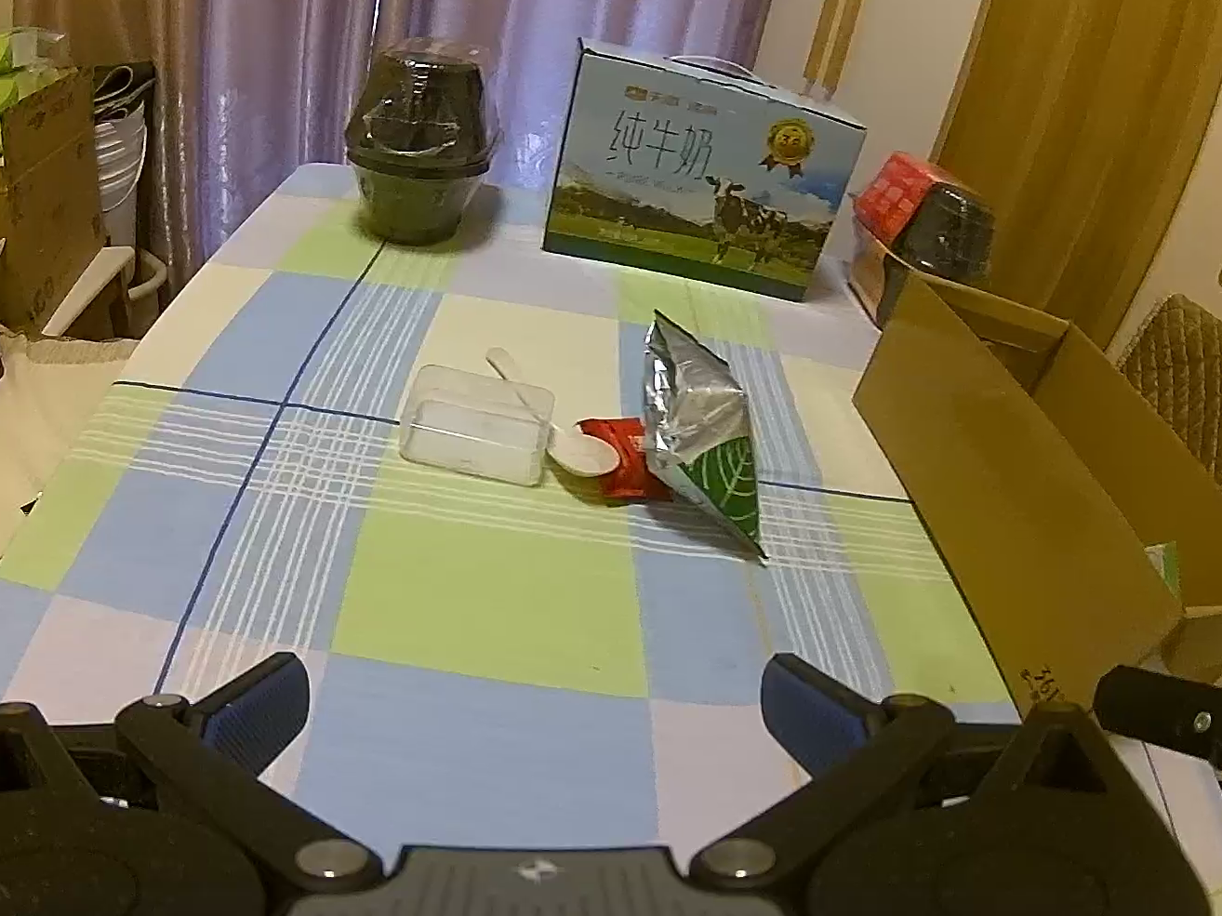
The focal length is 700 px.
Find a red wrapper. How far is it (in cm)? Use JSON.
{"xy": [630, 455], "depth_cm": 41.2}
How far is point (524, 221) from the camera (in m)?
0.683
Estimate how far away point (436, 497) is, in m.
0.384
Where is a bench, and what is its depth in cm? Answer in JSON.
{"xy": [458, 607], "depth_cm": 33.2}
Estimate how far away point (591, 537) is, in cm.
38.3
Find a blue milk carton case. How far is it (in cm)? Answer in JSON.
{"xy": [704, 170], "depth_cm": 57.4}
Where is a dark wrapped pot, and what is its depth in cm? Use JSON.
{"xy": [422, 152], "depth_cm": 52.0}
